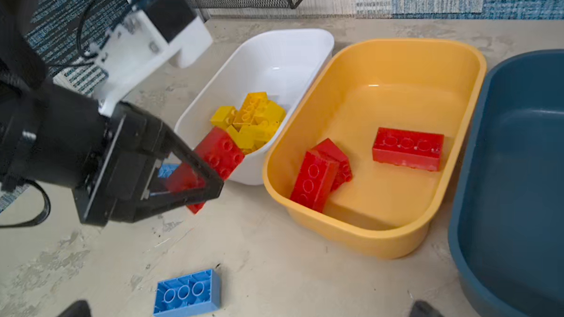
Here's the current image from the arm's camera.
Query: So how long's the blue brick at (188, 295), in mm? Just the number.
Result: 71
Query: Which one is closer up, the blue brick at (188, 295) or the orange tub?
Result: blue brick
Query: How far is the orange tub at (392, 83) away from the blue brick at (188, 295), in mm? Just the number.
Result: 343
